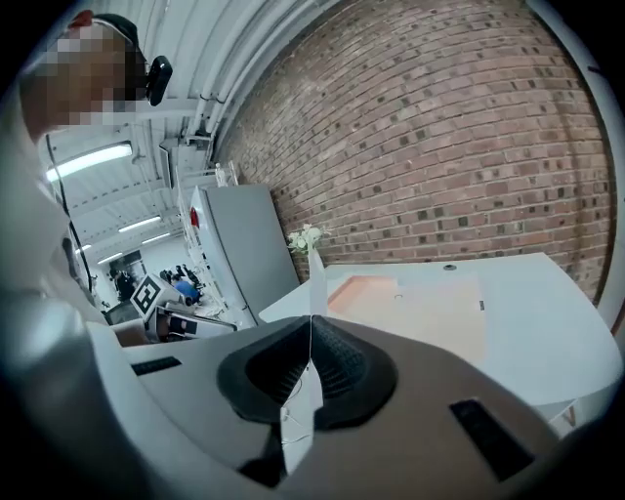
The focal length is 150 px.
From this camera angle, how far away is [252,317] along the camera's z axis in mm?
946

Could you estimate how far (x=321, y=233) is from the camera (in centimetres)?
76.1

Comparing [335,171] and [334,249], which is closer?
[335,171]

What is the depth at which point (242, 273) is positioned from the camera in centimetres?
94.1

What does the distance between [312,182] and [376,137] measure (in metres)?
0.491

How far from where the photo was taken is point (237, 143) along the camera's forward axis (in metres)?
1.445

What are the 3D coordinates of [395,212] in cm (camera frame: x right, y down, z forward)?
(41.7, -16.9, 67.4)

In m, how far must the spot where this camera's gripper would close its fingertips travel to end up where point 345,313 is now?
0.455

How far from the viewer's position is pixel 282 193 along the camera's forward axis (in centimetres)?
118.8

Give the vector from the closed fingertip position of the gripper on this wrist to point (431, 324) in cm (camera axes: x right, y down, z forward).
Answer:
(32.0, 15.4, 19.1)

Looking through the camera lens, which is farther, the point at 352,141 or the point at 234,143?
the point at 234,143

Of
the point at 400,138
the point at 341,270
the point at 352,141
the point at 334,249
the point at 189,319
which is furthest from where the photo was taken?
the point at 334,249

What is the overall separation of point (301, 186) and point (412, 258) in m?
0.860

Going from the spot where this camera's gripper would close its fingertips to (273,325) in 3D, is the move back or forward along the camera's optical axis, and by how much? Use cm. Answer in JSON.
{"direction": "back", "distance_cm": 1.8}

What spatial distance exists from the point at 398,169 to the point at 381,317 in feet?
2.117

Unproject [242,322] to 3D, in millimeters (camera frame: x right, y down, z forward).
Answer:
(-561, 622, 1048)

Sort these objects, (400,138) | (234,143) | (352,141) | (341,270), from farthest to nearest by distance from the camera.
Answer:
(234,143) > (341,270) > (352,141) > (400,138)

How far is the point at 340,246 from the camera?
3.189ft

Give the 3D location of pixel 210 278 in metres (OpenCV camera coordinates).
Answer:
(-0.976, 0.316, 1.236)

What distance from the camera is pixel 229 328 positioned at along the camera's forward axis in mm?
193

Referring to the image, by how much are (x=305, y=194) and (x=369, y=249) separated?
0.586 metres

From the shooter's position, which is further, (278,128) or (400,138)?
(278,128)

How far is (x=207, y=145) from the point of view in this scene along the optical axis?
1.686 meters

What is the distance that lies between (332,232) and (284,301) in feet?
1.737

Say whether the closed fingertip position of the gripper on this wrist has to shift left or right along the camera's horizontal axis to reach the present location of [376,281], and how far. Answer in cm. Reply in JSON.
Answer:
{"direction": "right", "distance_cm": 28.7}

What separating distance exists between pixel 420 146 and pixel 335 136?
1.518ft

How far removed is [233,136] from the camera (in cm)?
146.3
